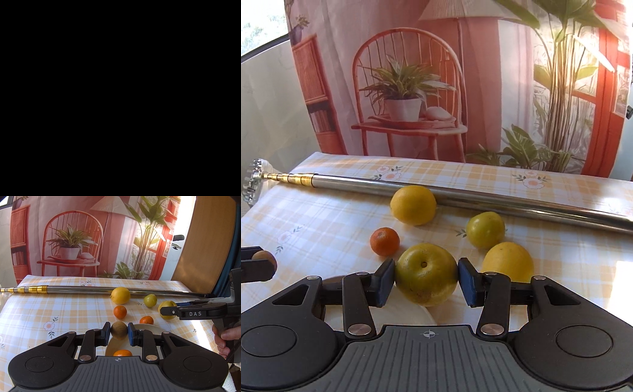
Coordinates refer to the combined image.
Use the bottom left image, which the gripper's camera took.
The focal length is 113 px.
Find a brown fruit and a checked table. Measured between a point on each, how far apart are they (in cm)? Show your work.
Brown fruit: pixel (119, 330), depth ≈ 13.7 cm
Checked table: pixel (30, 313), depth ≈ 25.3 cm
Gap in the image plane ≈ 25.9 cm
Depth gap = 25.3 − 13.7 = 11.6 cm
Distance = √(gap in the image plane² + depth gap²) = √(25.9² + 11.6²) = 28.4 cm
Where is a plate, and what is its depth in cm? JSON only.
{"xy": [149, 326], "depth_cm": 27.8}
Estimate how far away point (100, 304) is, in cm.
35.4
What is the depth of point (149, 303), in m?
0.369
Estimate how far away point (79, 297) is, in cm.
36.1
